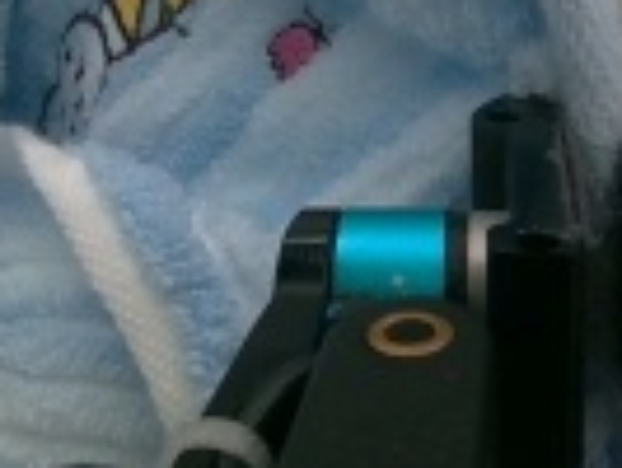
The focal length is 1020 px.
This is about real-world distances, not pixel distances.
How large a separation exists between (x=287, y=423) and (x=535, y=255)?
0.87 inches

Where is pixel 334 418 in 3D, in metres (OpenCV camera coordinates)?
(0.002, 0.011, 0.064)

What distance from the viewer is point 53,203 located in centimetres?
11.5

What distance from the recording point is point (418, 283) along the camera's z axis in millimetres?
83

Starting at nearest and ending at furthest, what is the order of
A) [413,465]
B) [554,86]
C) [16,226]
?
[413,465]
[554,86]
[16,226]

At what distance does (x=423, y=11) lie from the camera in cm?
10.9

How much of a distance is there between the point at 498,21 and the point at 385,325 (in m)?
0.044

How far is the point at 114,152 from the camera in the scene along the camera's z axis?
0.130 m

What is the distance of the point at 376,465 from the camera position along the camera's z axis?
6.0 centimetres

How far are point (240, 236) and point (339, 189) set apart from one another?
1.2 centimetres

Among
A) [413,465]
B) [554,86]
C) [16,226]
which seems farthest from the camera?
[16,226]

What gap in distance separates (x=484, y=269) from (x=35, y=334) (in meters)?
0.059

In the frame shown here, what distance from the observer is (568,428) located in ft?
0.262

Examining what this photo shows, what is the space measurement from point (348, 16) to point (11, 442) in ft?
0.193

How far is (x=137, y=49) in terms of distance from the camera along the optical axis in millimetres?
144

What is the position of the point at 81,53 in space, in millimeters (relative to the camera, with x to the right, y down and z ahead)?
(-33, -27, 155)

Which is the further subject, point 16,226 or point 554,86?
point 16,226

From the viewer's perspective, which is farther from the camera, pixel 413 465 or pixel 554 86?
pixel 554 86

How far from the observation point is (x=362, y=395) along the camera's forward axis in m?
0.066

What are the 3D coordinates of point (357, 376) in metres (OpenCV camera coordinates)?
(0.003, 0.009, 0.068)

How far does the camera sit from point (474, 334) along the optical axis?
0.071 metres

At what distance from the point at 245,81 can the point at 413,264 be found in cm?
5.3
